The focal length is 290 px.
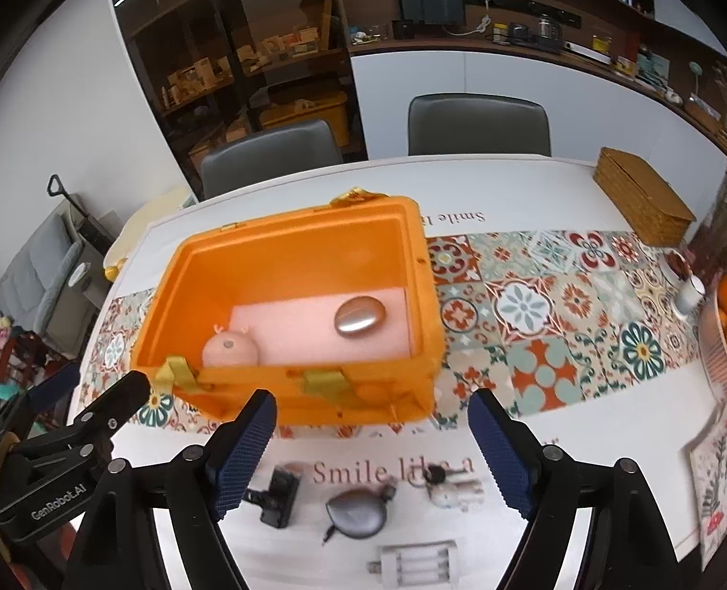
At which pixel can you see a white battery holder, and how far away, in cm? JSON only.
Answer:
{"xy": [416, 565], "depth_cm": 19.6}

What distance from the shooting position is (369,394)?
0.206 meters

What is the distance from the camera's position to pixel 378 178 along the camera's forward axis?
0.598 metres

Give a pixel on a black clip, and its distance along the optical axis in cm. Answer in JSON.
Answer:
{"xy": [277, 496], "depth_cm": 24.2}

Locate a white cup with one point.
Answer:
[689,294]

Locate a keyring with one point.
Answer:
(451, 485)

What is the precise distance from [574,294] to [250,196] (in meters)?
0.696

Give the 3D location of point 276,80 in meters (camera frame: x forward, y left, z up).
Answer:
(1.206, 0.463, 1.140)

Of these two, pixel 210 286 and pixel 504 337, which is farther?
pixel 210 286

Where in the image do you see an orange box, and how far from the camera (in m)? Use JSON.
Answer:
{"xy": [291, 235], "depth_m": 0.317}

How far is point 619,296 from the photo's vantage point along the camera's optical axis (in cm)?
33.6

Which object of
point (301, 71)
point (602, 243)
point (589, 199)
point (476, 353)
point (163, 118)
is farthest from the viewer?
point (301, 71)

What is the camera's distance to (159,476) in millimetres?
60

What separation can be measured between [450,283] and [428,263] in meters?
0.179

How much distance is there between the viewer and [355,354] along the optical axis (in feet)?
1.140

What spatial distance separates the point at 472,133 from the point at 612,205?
38.0 centimetres

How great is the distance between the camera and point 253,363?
335 millimetres

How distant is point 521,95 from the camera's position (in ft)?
2.733

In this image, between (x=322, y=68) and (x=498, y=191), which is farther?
(x=322, y=68)

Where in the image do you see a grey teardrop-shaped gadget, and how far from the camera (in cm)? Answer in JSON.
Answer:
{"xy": [358, 515], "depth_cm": 22.0}

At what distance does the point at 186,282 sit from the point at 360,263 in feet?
0.714

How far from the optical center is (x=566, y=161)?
0.585m

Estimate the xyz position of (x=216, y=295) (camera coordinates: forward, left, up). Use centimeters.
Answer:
(38.1, 20.7, 0.2)
